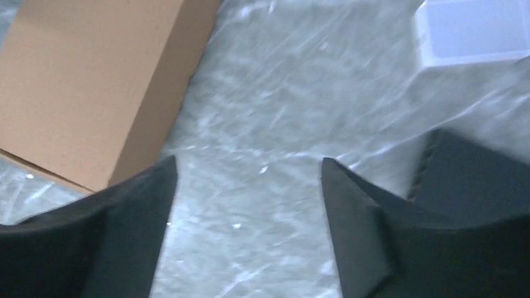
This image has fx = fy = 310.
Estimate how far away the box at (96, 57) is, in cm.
33.2
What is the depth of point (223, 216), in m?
0.34
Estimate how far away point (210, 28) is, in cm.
36.6
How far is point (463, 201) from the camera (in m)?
0.29
